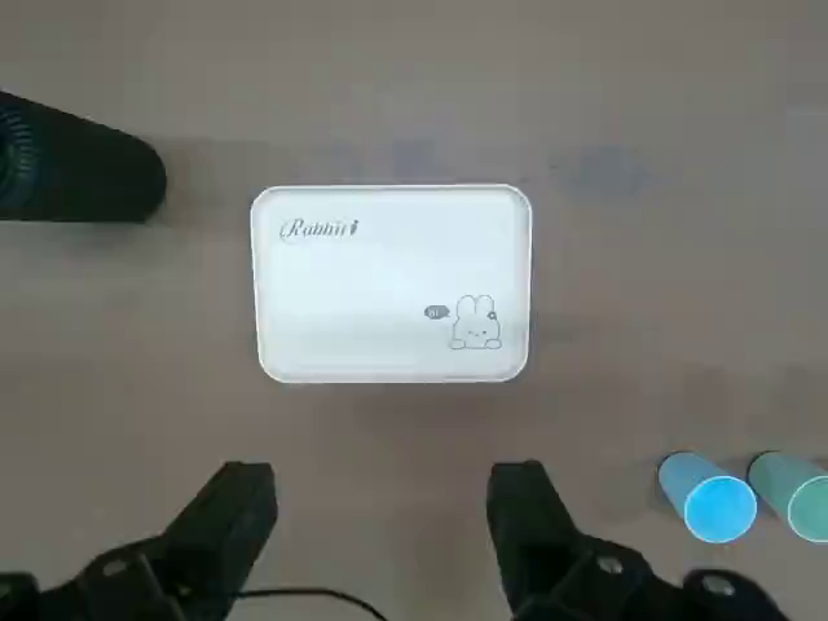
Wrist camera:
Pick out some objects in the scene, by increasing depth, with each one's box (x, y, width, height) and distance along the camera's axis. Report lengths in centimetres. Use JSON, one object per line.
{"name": "black cylinder", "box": [0, 91, 167, 132], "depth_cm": 37.3}
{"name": "green plastic cup", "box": [748, 452, 80, 91], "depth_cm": 53.2}
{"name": "blue plastic cup", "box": [659, 452, 99, 91], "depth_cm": 53.5}
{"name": "white rectangular tray", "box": [251, 185, 281, 198], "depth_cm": 56.5}

